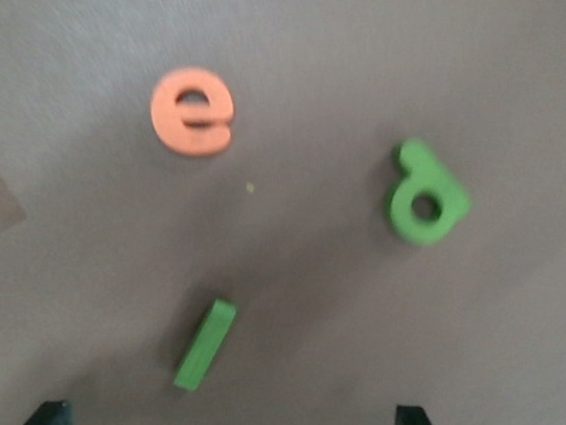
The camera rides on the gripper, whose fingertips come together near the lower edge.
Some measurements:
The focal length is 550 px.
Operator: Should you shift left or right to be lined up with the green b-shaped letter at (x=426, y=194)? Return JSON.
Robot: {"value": "right"}
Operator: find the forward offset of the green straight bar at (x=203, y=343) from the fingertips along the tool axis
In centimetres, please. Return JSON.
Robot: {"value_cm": 2.0}
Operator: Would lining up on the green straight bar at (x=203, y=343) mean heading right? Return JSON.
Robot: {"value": false}
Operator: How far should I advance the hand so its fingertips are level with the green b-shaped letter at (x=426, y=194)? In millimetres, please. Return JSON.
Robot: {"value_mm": 30}
